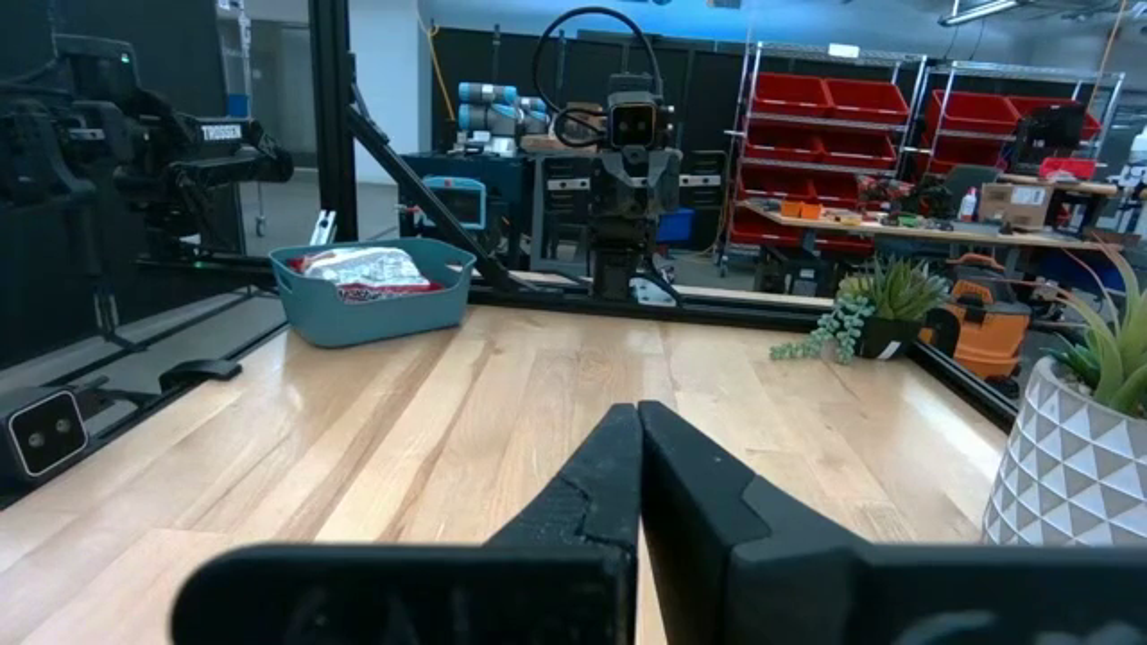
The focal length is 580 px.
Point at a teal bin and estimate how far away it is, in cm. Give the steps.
Location: (336, 323)
Opposite edges: (281, 299), (469, 285)
Size in pixels = √((469 − 281)² + (299 − 285)²) = 189 px
Actual size ≈ 19.2 cm
Depth = focal length × actual size / size in pixels = 580 × 19.2 / 189 = 58.9 cm
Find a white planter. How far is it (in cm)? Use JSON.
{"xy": [1069, 498], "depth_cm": 30.0}
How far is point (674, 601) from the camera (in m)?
0.08
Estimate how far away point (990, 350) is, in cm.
267.9
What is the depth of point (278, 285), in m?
0.60
